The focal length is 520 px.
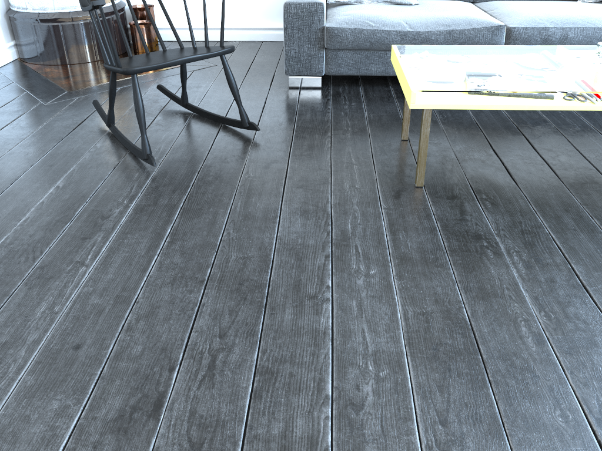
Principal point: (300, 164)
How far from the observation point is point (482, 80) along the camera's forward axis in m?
9.86

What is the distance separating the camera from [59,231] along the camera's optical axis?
168 centimetres

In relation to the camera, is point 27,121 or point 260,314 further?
point 27,121

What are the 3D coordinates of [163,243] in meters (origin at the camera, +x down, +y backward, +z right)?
(0.25, -1.62, -0.43)

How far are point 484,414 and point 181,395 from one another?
634 mm

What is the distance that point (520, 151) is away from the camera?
2182mm

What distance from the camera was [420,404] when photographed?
1087mm

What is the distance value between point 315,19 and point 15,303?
1.98 metres

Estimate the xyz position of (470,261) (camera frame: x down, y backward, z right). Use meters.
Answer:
(0.28, -1.51, 0.49)

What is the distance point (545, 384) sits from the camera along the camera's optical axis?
113 centimetres

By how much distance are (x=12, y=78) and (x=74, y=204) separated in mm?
1783

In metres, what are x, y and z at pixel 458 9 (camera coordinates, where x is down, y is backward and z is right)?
(-0.90, -3.00, 0.91)

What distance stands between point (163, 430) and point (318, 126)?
162cm

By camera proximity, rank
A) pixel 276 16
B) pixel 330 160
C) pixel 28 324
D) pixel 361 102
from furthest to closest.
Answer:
1. pixel 276 16
2. pixel 361 102
3. pixel 330 160
4. pixel 28 324

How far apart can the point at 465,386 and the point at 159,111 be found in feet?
6.58

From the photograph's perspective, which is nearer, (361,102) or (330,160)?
(330,160)

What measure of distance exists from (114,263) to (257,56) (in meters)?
2.31

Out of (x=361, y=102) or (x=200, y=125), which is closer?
(x=200, y=125)

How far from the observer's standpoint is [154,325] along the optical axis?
1.30 metres

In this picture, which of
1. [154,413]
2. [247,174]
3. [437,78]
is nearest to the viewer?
[154,413]

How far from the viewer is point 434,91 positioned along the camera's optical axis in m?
6.63

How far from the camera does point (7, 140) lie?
2333 millimetres

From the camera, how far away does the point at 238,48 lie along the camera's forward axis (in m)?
3.79
